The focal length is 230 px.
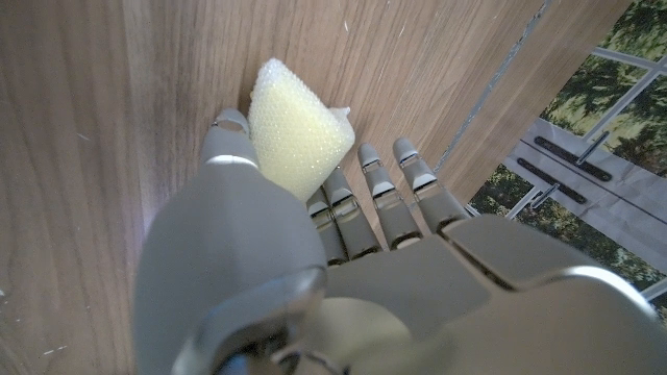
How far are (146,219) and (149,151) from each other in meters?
0.052

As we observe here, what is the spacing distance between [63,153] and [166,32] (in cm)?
7.9

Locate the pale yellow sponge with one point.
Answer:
(297, 131)

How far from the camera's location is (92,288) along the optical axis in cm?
17.5

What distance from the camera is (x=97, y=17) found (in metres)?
0.099

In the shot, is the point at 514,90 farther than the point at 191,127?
Yes

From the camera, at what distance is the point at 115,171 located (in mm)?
137

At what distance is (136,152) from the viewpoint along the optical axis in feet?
0.449

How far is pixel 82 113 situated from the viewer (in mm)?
114

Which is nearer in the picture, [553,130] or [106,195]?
[106,195]

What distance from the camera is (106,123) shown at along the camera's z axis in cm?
12.1

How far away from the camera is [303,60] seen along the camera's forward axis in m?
0.155

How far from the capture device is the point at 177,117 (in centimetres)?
13.7

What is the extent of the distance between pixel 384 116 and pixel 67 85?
21.4cm

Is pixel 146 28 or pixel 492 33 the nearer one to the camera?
pixel 146 28

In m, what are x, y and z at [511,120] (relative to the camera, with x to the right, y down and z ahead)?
(0.312, -0.115, 0.396)

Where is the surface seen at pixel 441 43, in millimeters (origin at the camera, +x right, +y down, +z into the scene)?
(102, -124, 209)

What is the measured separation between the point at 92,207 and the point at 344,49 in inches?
7.40
